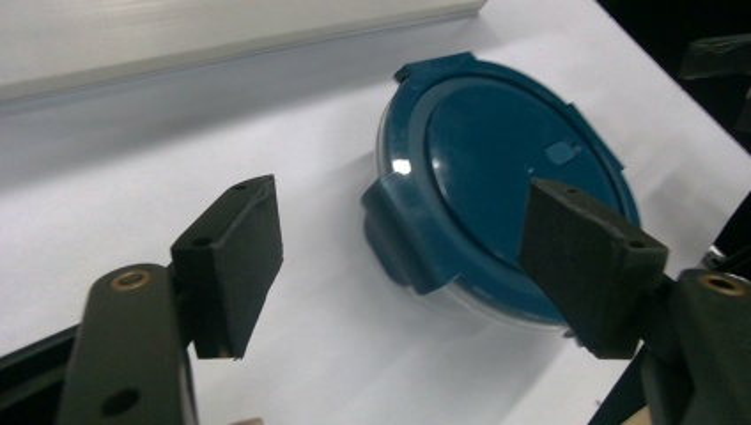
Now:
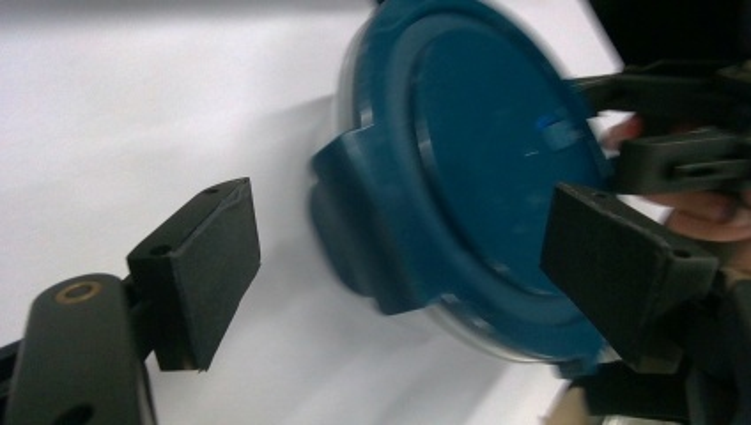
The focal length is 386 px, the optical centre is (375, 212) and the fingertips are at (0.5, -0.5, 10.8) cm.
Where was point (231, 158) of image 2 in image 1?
[309, 205]
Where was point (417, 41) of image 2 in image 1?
[432, 101]
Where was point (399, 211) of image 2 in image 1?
[423, 223]
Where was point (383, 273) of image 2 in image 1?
[416, 267]
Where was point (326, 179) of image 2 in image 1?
[372, 209]
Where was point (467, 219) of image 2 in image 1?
[475, 225]
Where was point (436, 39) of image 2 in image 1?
[448, 97]
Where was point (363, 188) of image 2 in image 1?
[397, 212]
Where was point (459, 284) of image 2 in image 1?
[471, 269]
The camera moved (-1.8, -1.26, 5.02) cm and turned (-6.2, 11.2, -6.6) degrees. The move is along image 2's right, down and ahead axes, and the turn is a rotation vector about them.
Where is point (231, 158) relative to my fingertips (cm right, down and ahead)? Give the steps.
Same point in image 1: (309, 205)
Lens distortion: small, but the parallax is too slight for a reliable depth
Depth ≈ 15.2 cm
Right of the camera = (x - centre x) × depth / focal length = (231 - 375) × 15.2 / 386 = -5.7 cm
Down from the camera = (y - centre y) × depth / focal length = (158 - 212) × 15.2 / 386 = -2.1 cm
Offset = (right, down, depth) - fingertips = (-5.7, -2.1, 15.2) - (0.5, -0.5, 10.8) = (-6.2, -1.6, 4.4) cm
Would the fingertips close on that exact spot? no
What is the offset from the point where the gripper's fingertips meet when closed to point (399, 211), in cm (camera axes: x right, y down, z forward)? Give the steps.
Same point in image 1: (423, 223)
Lens distortion: small
Without the rotation = (423, 223) rotated by (6.2, -11.2, 6.6) degrees = (348, 182)
Disparity in x = 348 - 399 = -51 px
Pixels from centre = 348 - 375 = -27 px
Depth = (focal length × move right - pixels from centre × move ahead) / disparity = (386 × (-1.8) - (-27) × 5.02) / (-51) = (-694.8 - (-135.54)) / (-51) = -559.26 / (-51) = 11.0 cm
Right of the camera = (x - centre x) × depth / focal length = (399 - 375) × 11.0 / 386 = 0.7 cm
Down from the camera = (y - centre y) × depth / focal length = (211 - 212) × 11.0 / 386 = 0.0 cm
Offset = (right, down, depth) - fingertips = (0.7, 0.0, 11.0) - (0.5, -0.5, 10.8) = (0.2, 0.5, 0.2) cm
Would the fingertips close on that exact spot? yes
